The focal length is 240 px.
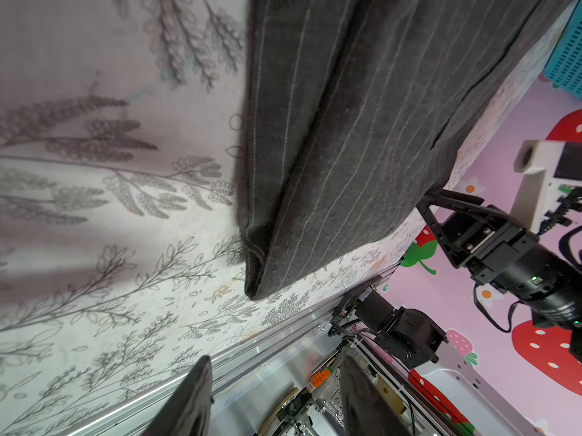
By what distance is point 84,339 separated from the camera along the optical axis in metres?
0.092

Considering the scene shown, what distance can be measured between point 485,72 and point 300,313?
254mm

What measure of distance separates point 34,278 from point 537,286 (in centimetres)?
37.1

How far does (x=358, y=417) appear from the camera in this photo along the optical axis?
0.072 m

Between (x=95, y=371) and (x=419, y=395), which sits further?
(x=419, y=395)

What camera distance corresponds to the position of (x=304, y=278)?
231 millimetres

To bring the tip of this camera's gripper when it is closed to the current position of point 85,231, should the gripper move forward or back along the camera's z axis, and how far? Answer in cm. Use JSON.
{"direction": "back", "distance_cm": 2.1}

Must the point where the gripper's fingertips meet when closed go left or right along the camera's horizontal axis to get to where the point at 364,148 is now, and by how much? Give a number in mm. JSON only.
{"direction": "right", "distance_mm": 41}

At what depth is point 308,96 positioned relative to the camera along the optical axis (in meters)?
0.091

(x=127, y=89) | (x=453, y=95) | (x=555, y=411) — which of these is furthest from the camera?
(x=555, y=411)

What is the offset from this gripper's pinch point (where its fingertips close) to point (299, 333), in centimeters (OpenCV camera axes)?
(1.6, 9.8, 24.7)

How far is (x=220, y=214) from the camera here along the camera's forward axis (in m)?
0.107

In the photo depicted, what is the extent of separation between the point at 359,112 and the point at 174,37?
69mm

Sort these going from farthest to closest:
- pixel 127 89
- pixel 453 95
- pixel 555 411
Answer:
pixel 555 411
pixel 453 95
pixel 127 89

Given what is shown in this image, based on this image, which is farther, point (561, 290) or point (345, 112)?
point (561, 290)

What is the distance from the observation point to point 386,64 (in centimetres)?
9.8

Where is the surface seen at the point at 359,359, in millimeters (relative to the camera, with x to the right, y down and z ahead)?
(215, 421, 771)

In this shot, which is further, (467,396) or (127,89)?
(467,396)

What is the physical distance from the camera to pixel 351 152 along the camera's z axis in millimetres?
116

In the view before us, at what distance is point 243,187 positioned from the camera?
0.108m

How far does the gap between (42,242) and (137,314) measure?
5.3 centimetres

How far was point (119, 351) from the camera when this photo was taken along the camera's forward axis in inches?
4.32

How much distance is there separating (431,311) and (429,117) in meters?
0.674

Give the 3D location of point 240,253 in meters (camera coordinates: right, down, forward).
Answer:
(-0.029, 0.019, 0.135)

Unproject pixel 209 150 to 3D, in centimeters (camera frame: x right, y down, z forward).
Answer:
(-2.9, -2.2, 8.6)

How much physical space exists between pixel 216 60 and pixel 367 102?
0.197ft

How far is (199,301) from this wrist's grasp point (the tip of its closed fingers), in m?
0.063
